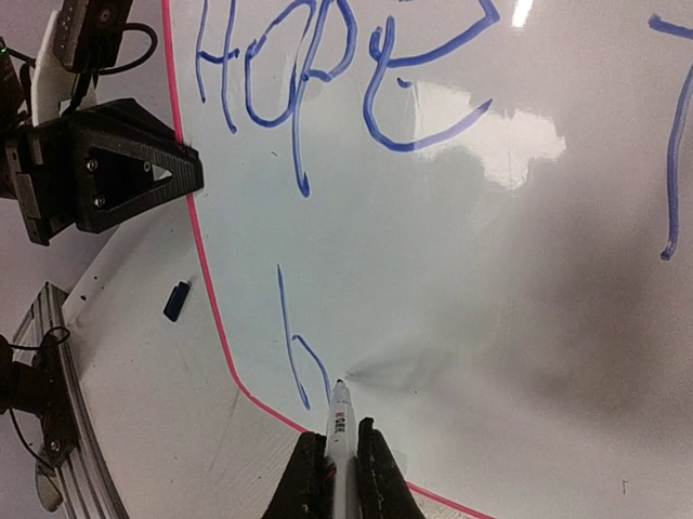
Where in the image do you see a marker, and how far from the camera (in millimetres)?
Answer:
(341,416), 92 millimeters
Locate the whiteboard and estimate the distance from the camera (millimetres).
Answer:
(510,292), 104 millimeters
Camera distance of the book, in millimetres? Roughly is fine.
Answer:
I can't find the book in this picture.
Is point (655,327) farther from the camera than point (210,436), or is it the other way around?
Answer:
I think point (210,436).
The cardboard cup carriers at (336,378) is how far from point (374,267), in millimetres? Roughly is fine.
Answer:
I don't see any cardboard cup carriers in this image.
